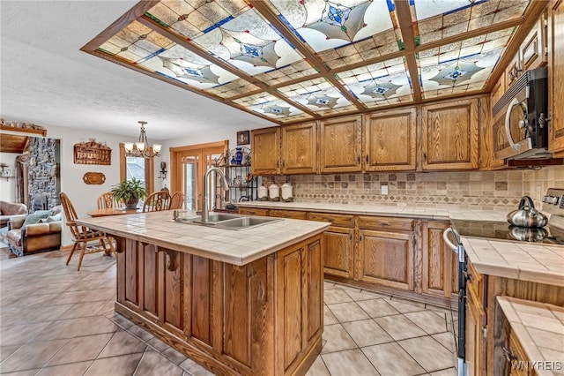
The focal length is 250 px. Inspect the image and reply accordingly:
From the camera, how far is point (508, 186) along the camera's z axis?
2.56 meters

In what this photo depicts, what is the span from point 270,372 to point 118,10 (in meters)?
2.12

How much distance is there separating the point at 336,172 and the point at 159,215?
216 cm

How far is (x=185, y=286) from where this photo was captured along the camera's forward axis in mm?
1677

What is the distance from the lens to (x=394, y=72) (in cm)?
214

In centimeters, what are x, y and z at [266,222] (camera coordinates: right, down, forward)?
(-12, 26, 187)

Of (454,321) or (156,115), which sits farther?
(156,115)

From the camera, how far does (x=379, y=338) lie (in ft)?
6.27

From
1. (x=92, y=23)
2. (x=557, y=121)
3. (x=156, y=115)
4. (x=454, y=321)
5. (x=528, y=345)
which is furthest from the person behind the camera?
(x=156, y=115)

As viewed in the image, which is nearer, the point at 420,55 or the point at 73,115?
the point at 420,55

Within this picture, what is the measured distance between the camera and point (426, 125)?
2.73 metres

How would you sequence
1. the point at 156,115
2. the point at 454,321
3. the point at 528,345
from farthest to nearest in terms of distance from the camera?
the point at 156,115, the point at 454,321, the point at 528,345

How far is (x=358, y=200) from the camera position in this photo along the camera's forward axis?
3.41m

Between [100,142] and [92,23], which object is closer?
[92,23]

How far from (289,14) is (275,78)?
2.77ft

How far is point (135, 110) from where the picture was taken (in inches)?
137

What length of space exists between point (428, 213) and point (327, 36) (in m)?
1.89

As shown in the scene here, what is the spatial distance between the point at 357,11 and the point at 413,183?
2.24m

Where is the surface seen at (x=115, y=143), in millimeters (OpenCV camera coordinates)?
(-3468, -924, 5141)

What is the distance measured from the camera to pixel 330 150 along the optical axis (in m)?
3.32

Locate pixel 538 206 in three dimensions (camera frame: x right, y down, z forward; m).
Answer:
(2.18, 0.16, 2.11)

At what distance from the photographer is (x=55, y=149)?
16.0ft

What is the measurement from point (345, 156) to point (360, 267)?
1371 millimetres
